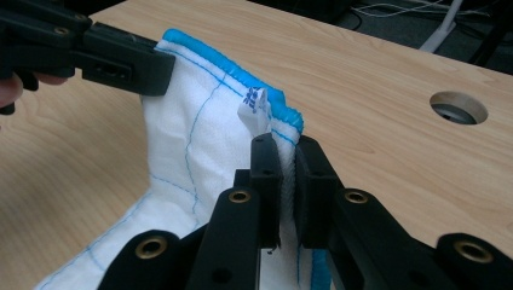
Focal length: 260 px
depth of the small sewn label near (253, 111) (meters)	0.097
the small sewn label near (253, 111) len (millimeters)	17
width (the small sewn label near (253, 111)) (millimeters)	11
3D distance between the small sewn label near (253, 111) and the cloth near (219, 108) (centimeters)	1.8
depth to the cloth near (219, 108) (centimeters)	10.8
